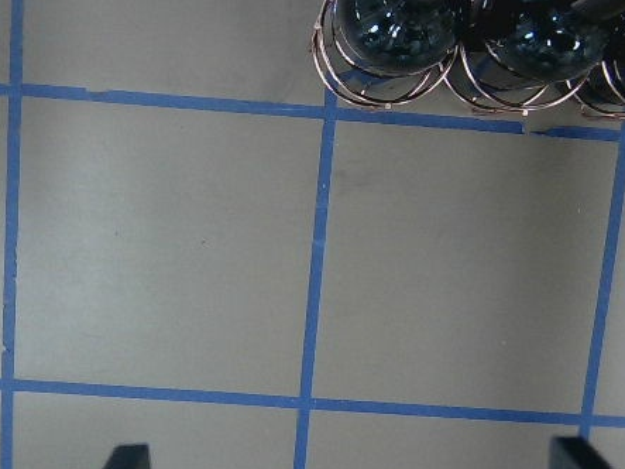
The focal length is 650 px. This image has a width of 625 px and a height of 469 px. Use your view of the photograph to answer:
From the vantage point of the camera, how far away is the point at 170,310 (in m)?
0.532

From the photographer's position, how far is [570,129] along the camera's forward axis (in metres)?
0.520

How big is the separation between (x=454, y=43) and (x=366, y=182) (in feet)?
0.618

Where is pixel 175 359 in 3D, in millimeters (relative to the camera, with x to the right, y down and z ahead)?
(-113, 103, 539)

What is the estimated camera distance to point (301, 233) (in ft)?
1.725

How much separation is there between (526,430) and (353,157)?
27.5cm

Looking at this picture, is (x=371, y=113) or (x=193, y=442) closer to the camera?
(x=371, y=113)

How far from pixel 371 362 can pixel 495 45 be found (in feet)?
0.936

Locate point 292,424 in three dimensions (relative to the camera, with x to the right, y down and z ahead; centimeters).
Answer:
(-1.7, 15.9, 55.2)

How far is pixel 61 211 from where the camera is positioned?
20.26 inches

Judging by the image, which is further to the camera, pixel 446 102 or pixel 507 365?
pixel 507 365

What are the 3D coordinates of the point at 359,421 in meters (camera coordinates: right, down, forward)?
(0.039, 0.157, 0.554)

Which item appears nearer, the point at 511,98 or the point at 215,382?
the point at 511,98

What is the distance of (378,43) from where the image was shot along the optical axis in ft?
1.122

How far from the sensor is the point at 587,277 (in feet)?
1.775

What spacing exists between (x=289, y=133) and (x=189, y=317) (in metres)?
0.170

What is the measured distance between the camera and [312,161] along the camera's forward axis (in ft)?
1.695

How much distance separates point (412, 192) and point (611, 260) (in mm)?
174

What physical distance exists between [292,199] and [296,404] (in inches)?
6.77

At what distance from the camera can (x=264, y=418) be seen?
0.551 metres

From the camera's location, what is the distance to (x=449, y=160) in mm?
521
